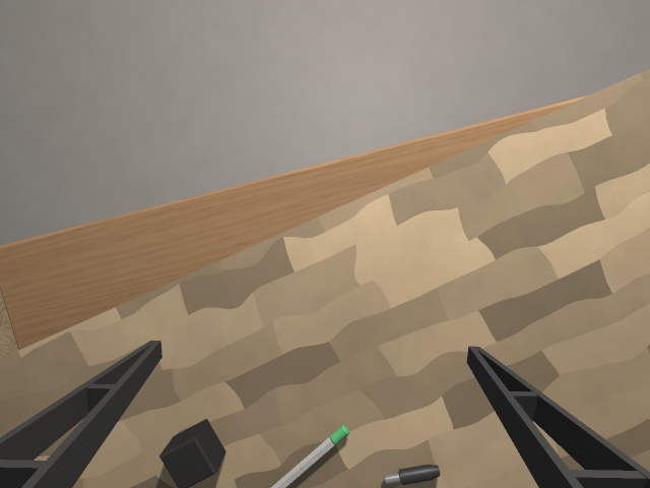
<question>For the tool to point directly at the block at (x=193, y=454), does it move up or down in the camera picture?</question>
<answer>down</answer>
<question>In the direction the gripper is pointing, how far off is the block at (x=193, y=454) in meters? Roughly is fine. Leave out the unit.</question>
<answer>0.10</answer>
<question>What's the lateral misalignment of the block at (x=193, y=454) relative to the jaws in meters? Roughly is fine.</question>
<answer>left by 0.08</answer>
<question>Gripper vs the plug at (x=413, y=475) in the camera picture: move up or move down to point straight at it?</question>
<answer>down</answer>
<question>Where does the plug at (x=413, y=475) sit laterally compared with the fingertips in meters? Roughly is fine.</question>
<answer>right by 0.06</answer>
<question>How far are you from the spot at (x=510, y=351)? Measure from the fingertips. In meters, please. Roughly is fine. Leave out the unit.</question>
<answer>0.19</answer>
<question>Determine whether the spot at (x=366, y=422) is within 0.3 meters of the end-effector fingertips.</question>
<answer>yes</answer>
<question>How far does the hand have to reach forward to get level with the plug at (x=413, y=475) in meters? Roughly is fine. Leave out the unit.</question>
<answer>0.11</answer>
